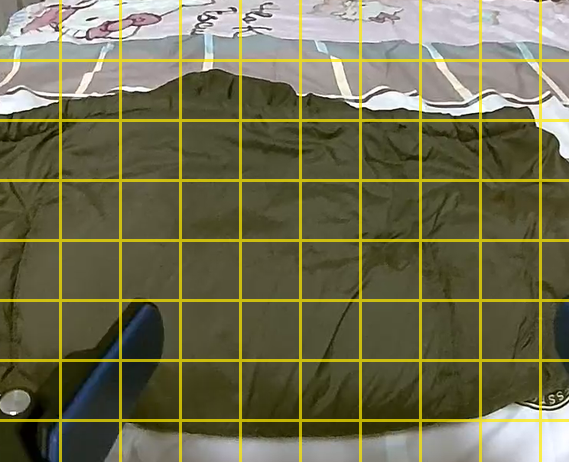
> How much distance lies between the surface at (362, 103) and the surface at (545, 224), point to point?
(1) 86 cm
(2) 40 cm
2
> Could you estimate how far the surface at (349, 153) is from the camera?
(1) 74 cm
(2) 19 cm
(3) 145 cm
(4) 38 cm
4
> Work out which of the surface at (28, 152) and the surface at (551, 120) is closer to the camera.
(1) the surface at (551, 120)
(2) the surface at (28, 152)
2
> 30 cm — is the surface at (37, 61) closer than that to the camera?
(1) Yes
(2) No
2
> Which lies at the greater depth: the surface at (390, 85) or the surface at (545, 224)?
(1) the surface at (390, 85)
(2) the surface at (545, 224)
1
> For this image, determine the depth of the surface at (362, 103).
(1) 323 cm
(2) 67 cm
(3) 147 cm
2
